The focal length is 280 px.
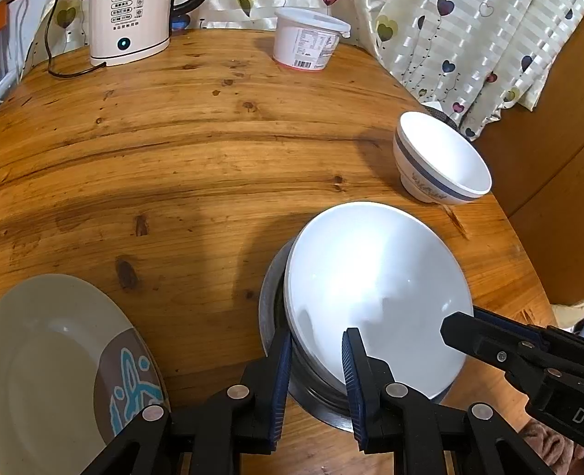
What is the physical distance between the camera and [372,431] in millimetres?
60

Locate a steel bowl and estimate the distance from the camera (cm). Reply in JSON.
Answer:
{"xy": [271, 306], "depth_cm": 13.4}

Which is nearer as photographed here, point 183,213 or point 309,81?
point 183,213

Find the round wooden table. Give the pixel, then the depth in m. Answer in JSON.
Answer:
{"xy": [179, 141], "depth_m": 0.242}

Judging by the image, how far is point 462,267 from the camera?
0.24 meters

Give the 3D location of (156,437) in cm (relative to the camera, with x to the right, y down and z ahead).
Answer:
(-3.7, 5.1, 5.4)

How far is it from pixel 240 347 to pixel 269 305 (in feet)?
0.15

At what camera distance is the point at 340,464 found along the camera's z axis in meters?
0.13

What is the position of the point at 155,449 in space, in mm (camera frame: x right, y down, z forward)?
(-36, 51, 49)

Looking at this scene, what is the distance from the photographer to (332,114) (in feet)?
1.06

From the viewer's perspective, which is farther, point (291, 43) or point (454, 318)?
point (291, 43)

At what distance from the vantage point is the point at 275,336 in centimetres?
10.9

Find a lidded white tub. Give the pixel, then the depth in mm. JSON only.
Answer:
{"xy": [308, 40], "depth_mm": 336}

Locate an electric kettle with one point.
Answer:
(127,12)

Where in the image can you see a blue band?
(437, 184)

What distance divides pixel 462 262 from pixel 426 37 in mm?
758

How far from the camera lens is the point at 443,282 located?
15.4cm

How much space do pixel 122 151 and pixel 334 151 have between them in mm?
209

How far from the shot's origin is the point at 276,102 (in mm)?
311

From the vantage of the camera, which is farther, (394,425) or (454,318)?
(454,318)

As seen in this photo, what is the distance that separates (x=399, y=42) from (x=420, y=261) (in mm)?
690

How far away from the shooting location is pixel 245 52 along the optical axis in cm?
39.5

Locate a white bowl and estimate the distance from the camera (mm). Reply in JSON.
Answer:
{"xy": [377, 288], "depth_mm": 167}
